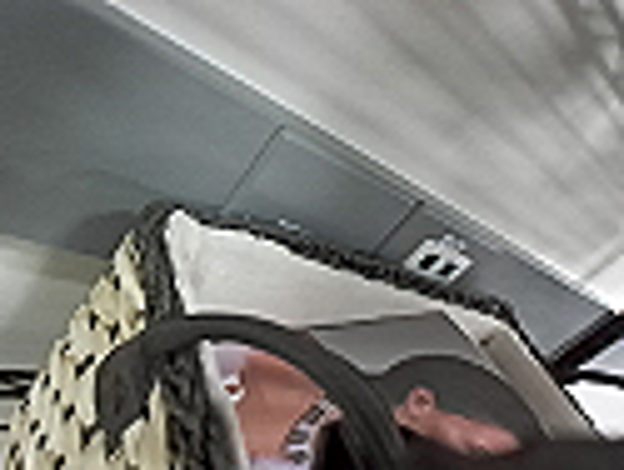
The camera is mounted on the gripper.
In this image, the depth of the spot at pixel (331,92) is roughly 294 mm.
Measured point to point, the spot at pixel (501,327) and the spot at pixel (331,92) are 265 mm apart.
As for the spot at pixel (112,202) and the spot at pixel (571,87), the farther away is the spot at pixel (571,87).
The depth of the spot at pixel (501,327) is 416 mm.
The spot at pixel (102,97) is at a depth of 199 mm.
